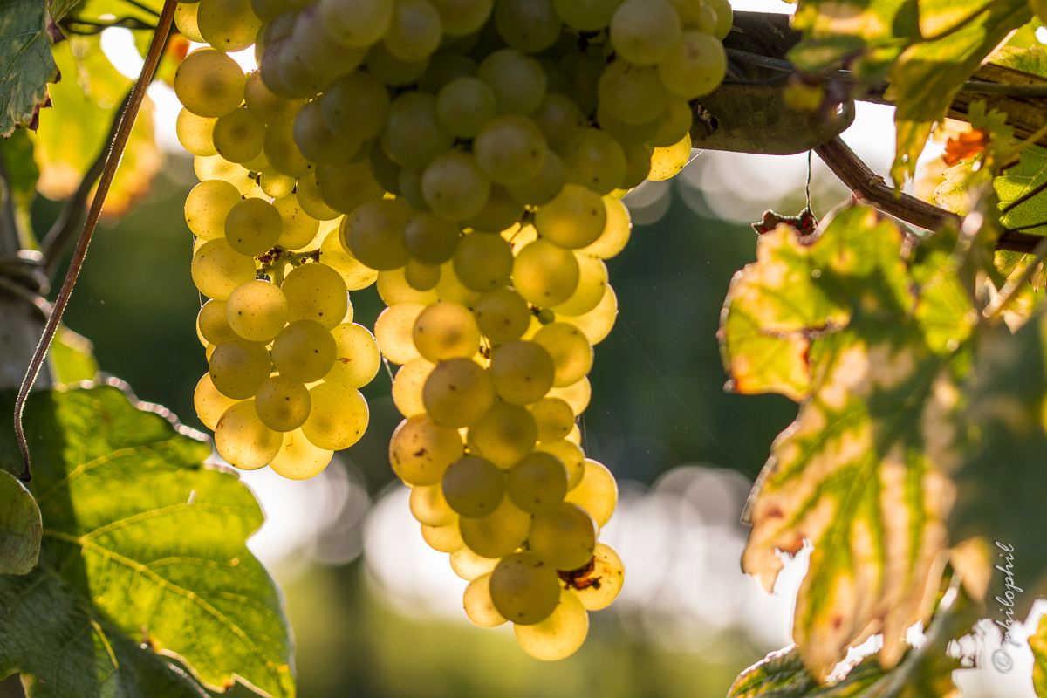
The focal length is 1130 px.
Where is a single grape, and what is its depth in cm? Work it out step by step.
Location: (524, 588)
Opposite edges: (508, 556), (540, 619)
Size in the image = √((540 − 508)² + (619 − 556)²) = 71 px
Real size ≈ 1.5 cm
Distance from the camera = focal length × real size / size in the image = 1130 × 1.5 / 71 = 23.9 cm
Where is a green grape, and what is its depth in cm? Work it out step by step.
Location: (414, 131)
Opposite edges: (413, 92), (415, 167)
Size in the image = √((415 − 413)² + (167 − 92)²) = 75 px
Real size ≈ 1.5 cm
Distance from the camera = focal length × real size / size in the image = 1130 × 1.5 / 75 = 22.6 cm
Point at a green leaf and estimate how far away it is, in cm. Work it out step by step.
Location: (851, 424)
Opposite edges: (826, 675), (847, 210)
Size in the image = √((847 − 826)² + (675 − 210)²) = 465 px
Real size ≈ 9.1 cm
Distance from the camera = focal length × real size / size in the image = 1130 × 9.1 / 465 = 22.1 cm
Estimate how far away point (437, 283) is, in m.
0.243
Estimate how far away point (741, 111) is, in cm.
27.3
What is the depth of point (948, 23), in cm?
23.6
